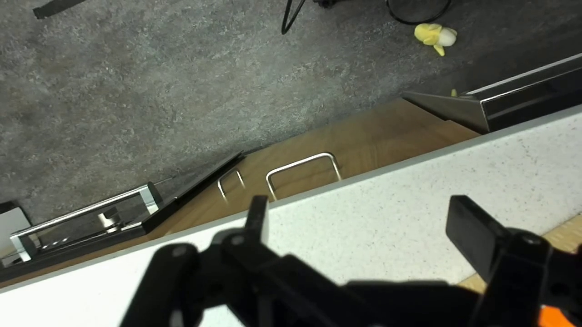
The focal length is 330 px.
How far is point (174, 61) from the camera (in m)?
1.250
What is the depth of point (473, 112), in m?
0.412
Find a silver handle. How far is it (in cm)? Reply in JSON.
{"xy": [326, 155], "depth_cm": 46.9}
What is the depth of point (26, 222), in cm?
148.6
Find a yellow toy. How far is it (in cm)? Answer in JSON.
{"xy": [435, 35], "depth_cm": 104.3}
